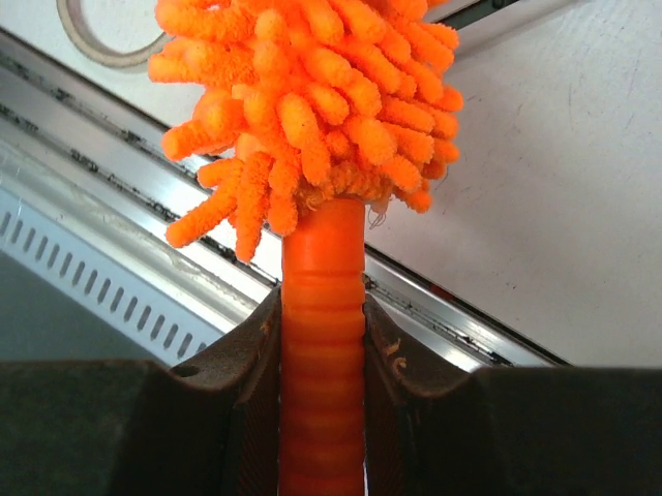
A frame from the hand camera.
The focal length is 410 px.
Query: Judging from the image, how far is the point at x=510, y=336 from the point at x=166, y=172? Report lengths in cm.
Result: 22.6 centimeters
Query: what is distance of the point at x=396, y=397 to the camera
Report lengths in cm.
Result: 6.2 centimeters
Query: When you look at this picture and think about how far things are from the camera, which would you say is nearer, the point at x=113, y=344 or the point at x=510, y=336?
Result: The point at x=510, y=336
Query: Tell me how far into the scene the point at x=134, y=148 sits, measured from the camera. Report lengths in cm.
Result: 25.8 centimeters
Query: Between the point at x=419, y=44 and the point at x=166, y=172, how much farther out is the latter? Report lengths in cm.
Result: 13.8 centimeters
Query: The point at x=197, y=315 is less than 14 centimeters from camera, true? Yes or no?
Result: No
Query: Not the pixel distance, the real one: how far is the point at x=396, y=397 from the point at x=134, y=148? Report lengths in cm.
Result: 25.3 centimeters
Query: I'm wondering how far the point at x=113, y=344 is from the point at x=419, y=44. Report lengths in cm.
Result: 26.0 centimeters
